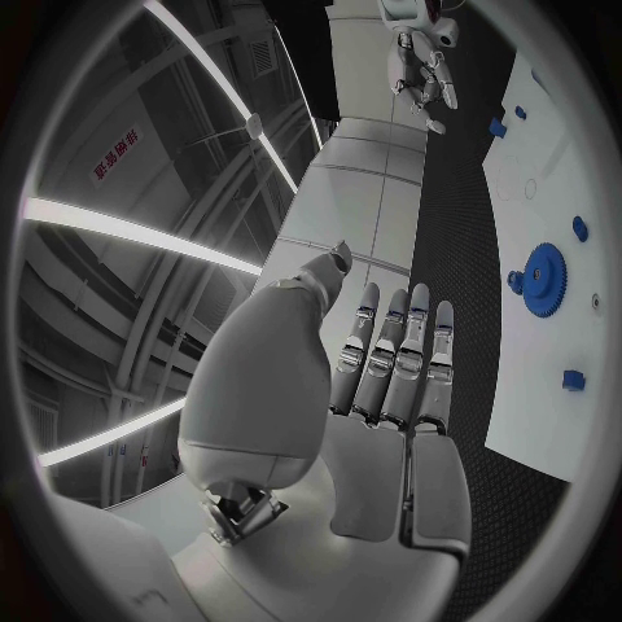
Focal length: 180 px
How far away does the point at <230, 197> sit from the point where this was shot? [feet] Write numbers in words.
seven feet
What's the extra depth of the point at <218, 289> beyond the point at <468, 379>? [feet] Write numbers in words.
eight feet
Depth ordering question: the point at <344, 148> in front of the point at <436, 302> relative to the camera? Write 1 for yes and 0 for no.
0
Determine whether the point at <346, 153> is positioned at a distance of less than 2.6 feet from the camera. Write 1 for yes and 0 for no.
0
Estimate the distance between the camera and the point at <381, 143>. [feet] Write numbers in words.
six feet
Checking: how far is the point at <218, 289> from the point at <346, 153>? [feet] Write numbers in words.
eight feet
